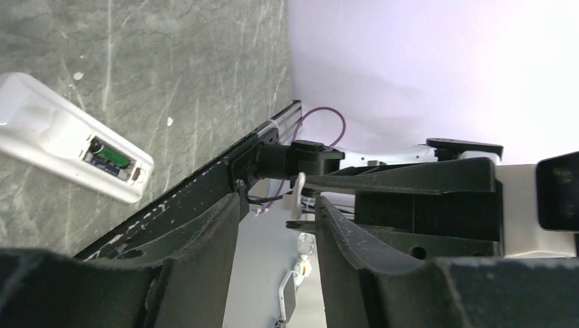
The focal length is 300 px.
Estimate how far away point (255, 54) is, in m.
0.505
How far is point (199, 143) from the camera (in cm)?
38.0
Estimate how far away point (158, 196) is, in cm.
32.0
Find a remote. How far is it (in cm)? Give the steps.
Location: (65, 147)
Opposite edges: (55, 174), (81, 110)
Size in pixels = √((81 − 55)² + (174 − 110)²) = 69 px
True size ≈ 4.8 cm
Distance = focal length × true size / size in pixels = 300 × 4.8 / 69 = 20.9 cm
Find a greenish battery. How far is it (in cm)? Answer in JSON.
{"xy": [109, 158], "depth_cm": 23.7}
